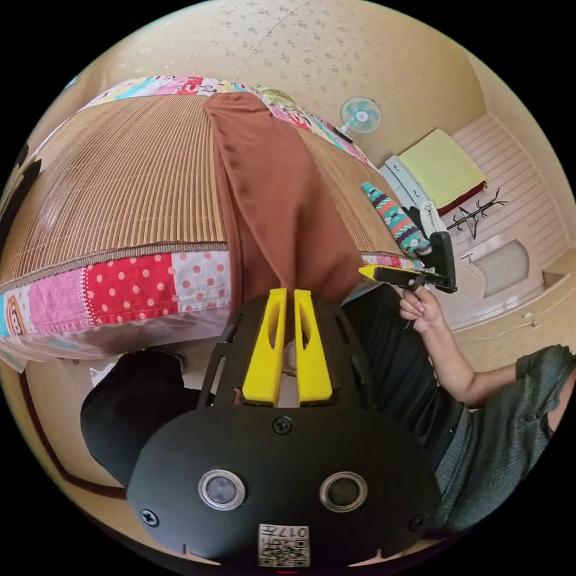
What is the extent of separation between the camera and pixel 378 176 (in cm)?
99.5

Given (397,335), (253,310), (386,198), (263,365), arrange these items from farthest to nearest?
(386,198), (397,335), (253,310), (263,365)

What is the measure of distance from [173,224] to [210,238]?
0.05m

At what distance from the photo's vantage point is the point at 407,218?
57.3 cm

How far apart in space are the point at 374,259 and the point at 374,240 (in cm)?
9.2

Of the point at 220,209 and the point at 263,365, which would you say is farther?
the point at 220,209

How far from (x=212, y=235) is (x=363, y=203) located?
59.2 centimetres

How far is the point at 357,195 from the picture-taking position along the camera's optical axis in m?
0.56

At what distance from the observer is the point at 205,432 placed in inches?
1.61

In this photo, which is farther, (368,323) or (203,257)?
(368,323)

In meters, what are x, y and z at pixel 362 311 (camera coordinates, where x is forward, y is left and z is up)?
(0.499, -0.225, -0.052)

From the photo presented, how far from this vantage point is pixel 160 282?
0.501ft

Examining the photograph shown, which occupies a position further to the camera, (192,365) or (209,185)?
(192,365)

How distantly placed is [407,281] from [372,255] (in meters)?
0.19

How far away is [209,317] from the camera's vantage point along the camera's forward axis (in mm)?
221

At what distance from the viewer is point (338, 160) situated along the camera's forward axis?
2.139 ft

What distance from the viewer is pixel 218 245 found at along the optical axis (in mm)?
191

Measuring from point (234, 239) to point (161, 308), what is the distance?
12.0cm

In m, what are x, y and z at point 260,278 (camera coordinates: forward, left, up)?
(0.217, 0.038, 0.020)

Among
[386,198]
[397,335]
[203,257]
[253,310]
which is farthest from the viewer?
[386,198]

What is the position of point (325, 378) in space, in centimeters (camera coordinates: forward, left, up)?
(6.7, -1.5, -3.6)

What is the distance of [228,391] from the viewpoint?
0.197ft

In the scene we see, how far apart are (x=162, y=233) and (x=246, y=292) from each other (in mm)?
129
